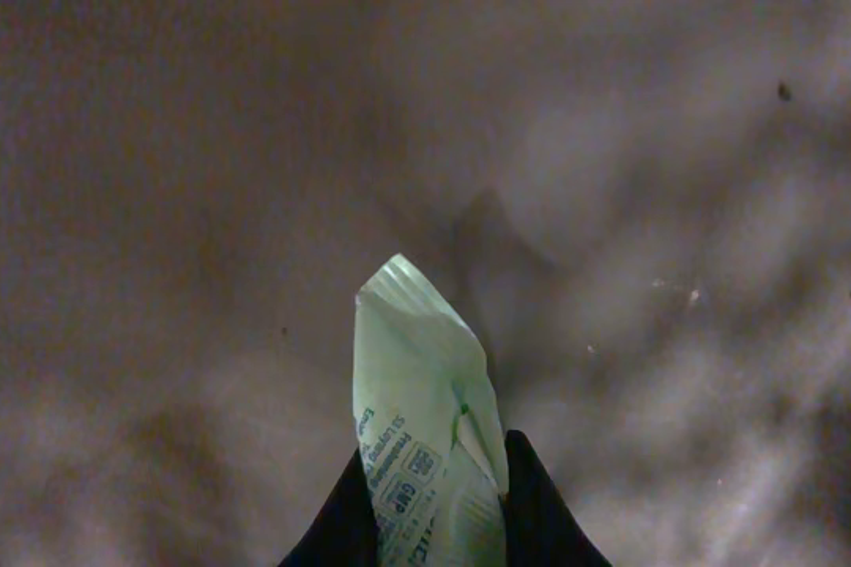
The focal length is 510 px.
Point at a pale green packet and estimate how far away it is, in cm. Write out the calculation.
Position in the image: (426, 407)
Edge pixels: (357, 425), (495, 402)
Size in the image = √((495 - 357)² + (425 - 402)²) = 140 px
Actual size ≈ 2.2 cm
Depth = focal length · actual size / size in the image = 510 · 2.2 / 140 = 8.0 cm
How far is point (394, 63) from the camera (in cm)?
9.2
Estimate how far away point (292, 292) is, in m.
0.099
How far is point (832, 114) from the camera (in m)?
0.092
